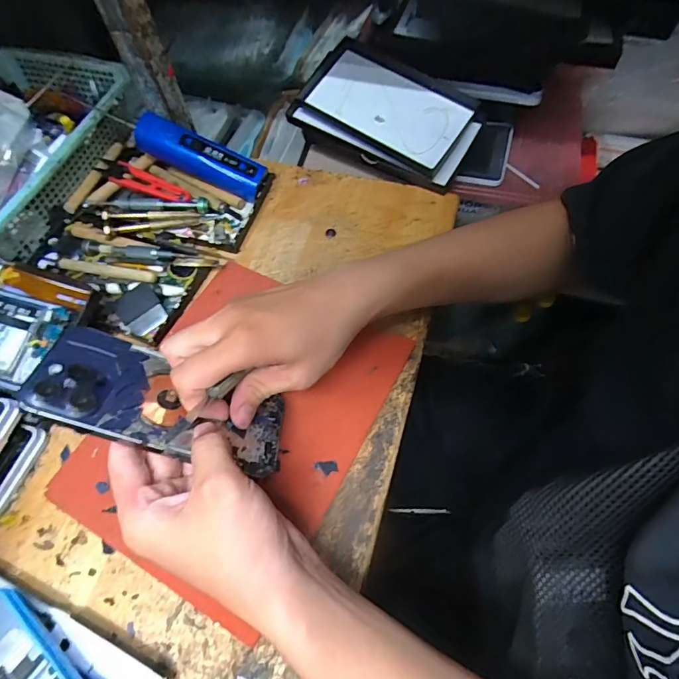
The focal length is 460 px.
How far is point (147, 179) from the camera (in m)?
0.471
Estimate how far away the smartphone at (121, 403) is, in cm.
30.7
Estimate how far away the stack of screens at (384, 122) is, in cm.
48.6
